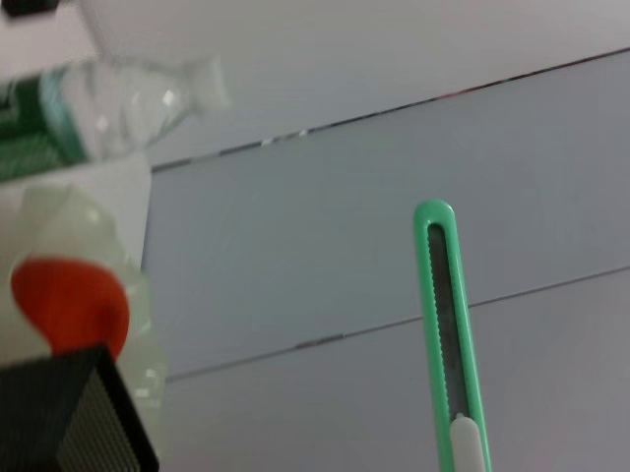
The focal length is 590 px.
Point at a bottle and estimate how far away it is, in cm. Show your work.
Position in the image: (94, 110)
Edges: (98, 61), (117, 156)
Apparent span = √((117 - 98)² + (156 - 61)²) = 97 px
Real span ≈ 5.4 cm
Depth = focal length × real span / apparent span = 590 × 5.4 / 97 = 32.8 cm
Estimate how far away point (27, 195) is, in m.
0.360
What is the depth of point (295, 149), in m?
0.856
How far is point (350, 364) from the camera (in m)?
0.544
